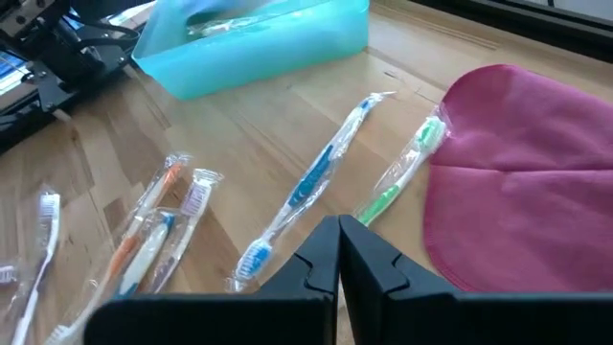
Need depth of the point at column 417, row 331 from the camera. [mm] About 46 mm.
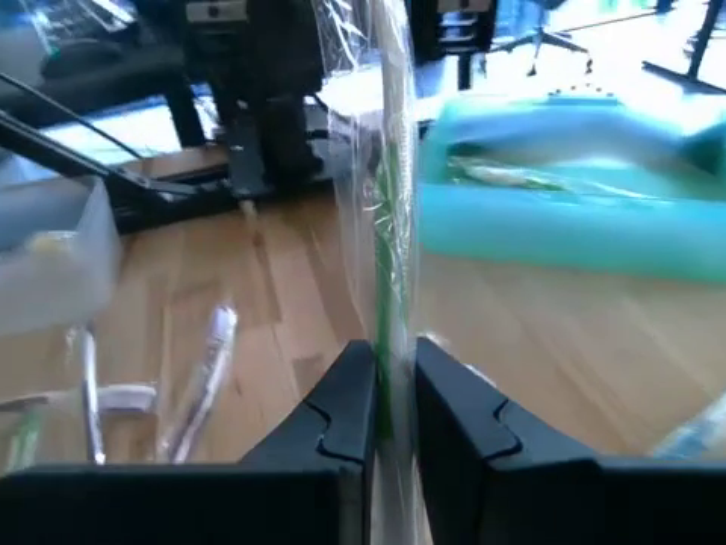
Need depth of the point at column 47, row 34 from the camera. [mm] About 873 mm.
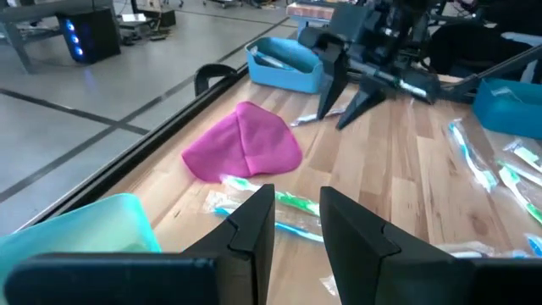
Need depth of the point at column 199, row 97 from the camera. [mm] About 555 mm.
